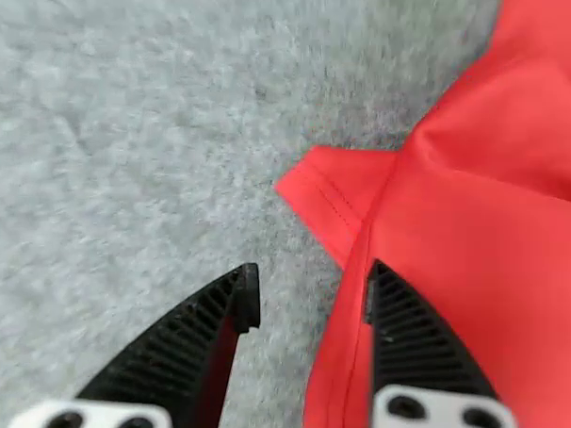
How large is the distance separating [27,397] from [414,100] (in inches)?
8.55

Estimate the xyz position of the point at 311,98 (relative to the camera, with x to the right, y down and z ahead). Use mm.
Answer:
(12, -52, 192)

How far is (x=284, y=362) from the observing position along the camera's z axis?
0.194 m

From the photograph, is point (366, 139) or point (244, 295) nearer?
point (244, 295)

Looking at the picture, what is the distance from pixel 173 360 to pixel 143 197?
0.361 feet

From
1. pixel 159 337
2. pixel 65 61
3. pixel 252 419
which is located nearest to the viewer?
pixel 159 337

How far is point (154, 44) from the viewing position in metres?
0.182

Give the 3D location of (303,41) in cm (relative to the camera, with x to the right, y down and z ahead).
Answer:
(0.8, -7.6, 18.9)

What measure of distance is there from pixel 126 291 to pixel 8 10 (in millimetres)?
124

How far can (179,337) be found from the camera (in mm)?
97

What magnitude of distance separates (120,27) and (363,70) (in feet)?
0.347

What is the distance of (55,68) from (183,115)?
0.053 m

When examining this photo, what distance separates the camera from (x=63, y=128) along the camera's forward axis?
174mm

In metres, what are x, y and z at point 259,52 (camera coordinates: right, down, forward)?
(-0.011, -0.071, 0.188)

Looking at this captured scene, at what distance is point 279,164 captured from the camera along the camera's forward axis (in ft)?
0.623

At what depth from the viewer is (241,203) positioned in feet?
0.604

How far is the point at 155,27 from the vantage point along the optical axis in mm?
181

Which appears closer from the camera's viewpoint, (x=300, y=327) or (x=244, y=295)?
(x=244, y=295)

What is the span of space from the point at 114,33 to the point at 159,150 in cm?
5.0

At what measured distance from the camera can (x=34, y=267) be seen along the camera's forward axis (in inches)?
7.07

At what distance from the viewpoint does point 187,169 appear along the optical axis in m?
0.189

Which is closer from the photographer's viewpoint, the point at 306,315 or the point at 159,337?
the point at 159,337

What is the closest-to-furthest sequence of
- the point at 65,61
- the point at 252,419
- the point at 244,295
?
the point at 244,295, the point at 65,61, the point at 252,419
